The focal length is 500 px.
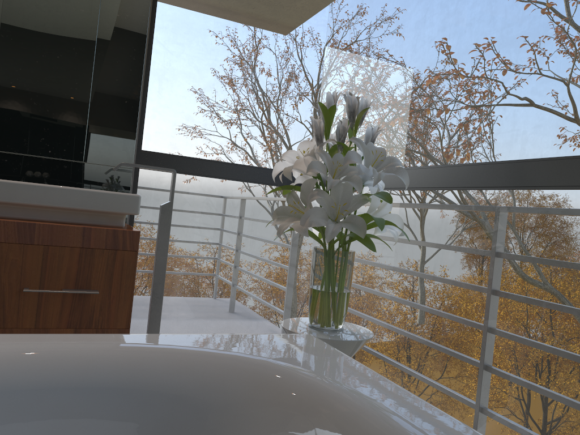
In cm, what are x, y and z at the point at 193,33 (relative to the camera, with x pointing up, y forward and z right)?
(181, 506, -97)

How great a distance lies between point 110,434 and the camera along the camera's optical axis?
102cm

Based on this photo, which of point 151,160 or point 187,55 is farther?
point 187,55

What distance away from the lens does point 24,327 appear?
1.89 metres

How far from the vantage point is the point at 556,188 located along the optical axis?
143 centimetres

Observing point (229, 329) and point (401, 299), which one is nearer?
point (401, 299)

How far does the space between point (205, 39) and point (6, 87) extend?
3269mm

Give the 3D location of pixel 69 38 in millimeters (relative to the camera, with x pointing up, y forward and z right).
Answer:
(802, 2320, -1019)

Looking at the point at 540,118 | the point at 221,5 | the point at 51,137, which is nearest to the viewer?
the point at 51,137

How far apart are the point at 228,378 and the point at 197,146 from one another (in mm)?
4169

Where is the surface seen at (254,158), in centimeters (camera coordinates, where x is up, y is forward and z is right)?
(271, 2510, -177)

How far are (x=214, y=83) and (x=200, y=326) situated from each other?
153 inches

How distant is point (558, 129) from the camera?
314cm

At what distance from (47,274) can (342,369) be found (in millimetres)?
1313

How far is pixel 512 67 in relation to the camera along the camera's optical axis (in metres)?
3.49

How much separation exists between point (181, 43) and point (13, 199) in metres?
3.47

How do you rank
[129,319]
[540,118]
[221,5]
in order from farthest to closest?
1. [221,5]
2. [540,118]
3. [129,319]

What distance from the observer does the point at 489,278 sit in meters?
5.09

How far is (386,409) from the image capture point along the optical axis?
0.91 m

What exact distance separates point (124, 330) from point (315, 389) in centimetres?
126

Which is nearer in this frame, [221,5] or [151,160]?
[151,160]

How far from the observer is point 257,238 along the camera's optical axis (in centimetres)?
829

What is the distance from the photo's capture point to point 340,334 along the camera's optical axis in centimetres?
158
